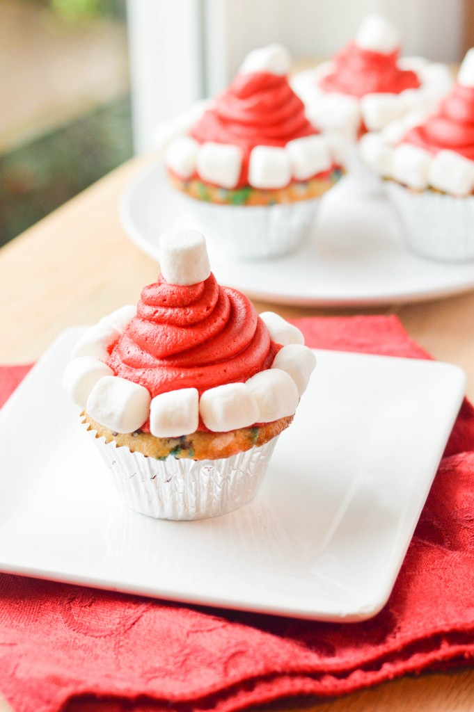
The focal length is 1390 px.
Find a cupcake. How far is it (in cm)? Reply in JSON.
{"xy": [187, 389], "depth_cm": 40.5}
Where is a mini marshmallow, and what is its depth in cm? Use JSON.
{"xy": [119, 404], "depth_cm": 40.2}
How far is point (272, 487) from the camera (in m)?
0.444
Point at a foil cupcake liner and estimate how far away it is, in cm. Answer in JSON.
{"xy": [184, 481], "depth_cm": 42.1}
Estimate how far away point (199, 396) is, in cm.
40.8
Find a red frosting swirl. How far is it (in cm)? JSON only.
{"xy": [193, 338], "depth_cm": 41.4}
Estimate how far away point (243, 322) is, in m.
0.424
